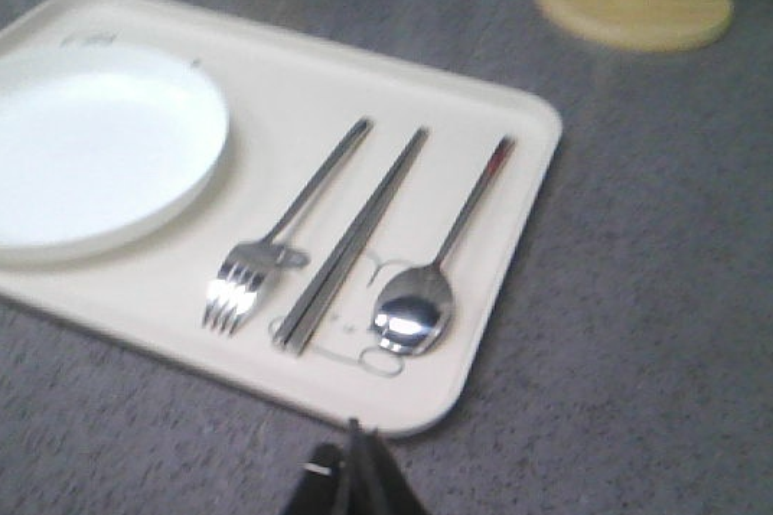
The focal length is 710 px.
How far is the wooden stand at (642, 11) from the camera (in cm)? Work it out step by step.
True size ≈ 14.1 cm
Endpoints: (542, 11), (731, 11)
Size in pixels = 731 - 542 = 189 px
Depth = focal length × true size / size in pixels = 710 × 14.1 / 189 = 53.0 cm
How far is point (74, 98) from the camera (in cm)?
45.7
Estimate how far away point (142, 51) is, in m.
0.464
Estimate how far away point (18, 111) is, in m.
0.447
